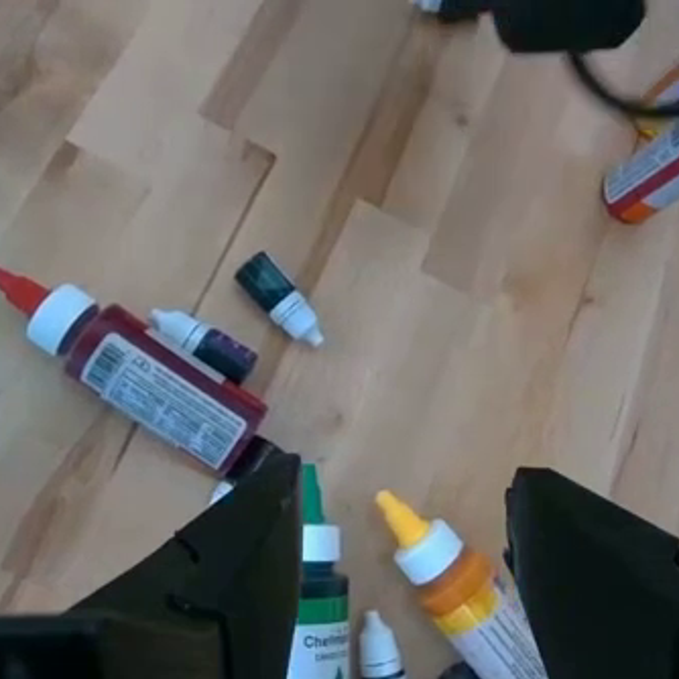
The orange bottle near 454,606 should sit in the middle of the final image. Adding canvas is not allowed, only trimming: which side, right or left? left
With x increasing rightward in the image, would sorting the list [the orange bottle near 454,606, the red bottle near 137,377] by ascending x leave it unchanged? no
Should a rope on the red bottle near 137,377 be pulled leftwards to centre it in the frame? no
